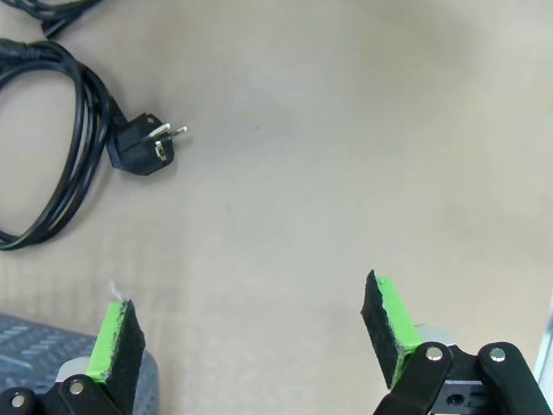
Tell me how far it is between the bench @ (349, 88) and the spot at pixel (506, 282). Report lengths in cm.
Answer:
19.0
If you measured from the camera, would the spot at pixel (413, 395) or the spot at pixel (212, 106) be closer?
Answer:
spot at pixel (413, 395)
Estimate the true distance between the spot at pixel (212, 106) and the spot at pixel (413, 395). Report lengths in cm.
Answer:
23.6
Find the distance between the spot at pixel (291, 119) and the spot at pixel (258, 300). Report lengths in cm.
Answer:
12.7
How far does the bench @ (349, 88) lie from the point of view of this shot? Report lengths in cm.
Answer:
27.5
